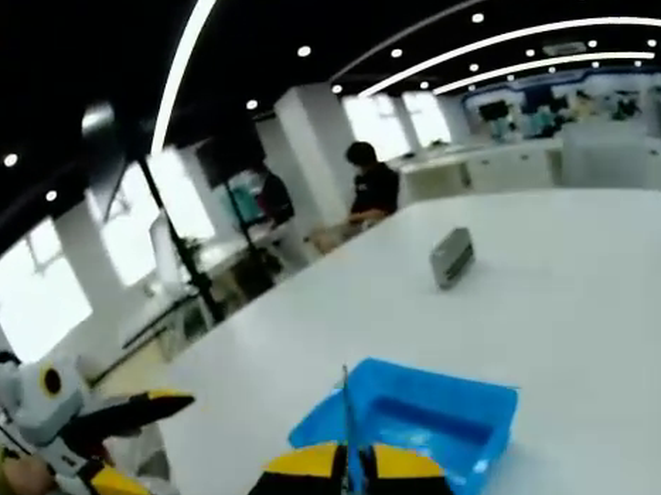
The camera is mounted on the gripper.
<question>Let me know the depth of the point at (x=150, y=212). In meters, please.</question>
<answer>Around 3.546 meters.</answer>
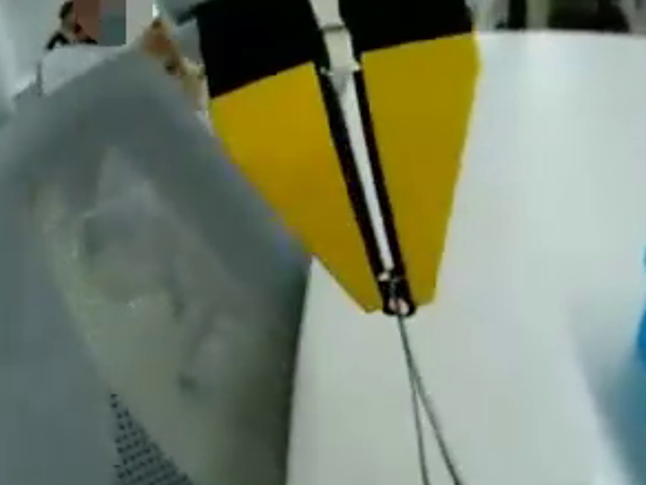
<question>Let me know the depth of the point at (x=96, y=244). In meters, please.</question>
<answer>Around 0.183 meters.</answer>
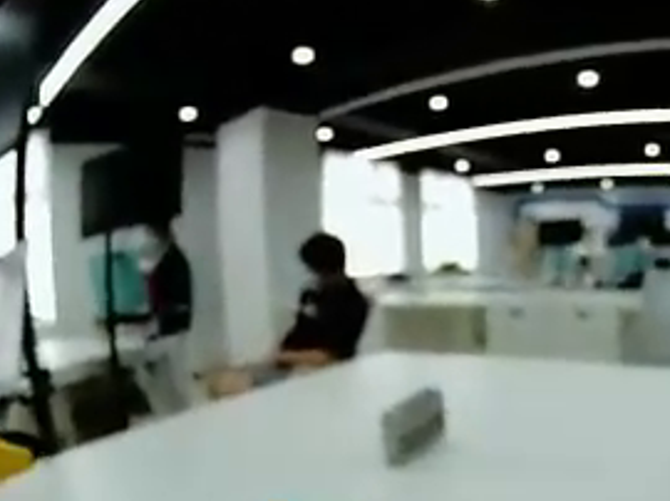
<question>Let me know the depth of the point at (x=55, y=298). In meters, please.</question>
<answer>Around 3.858 meters.</answer>
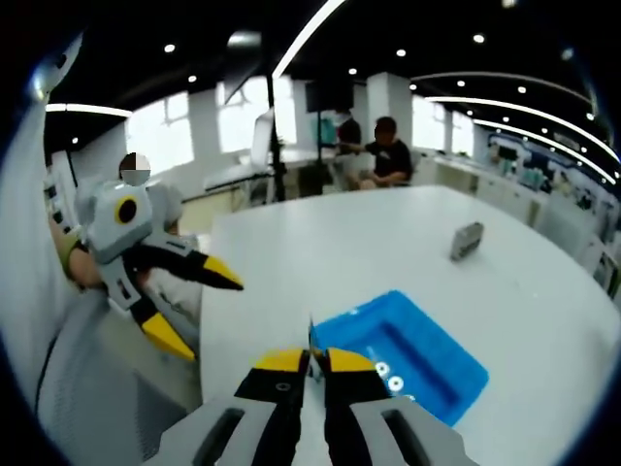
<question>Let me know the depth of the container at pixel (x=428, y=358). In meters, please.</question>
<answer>Around 0.193 meters.</answer>
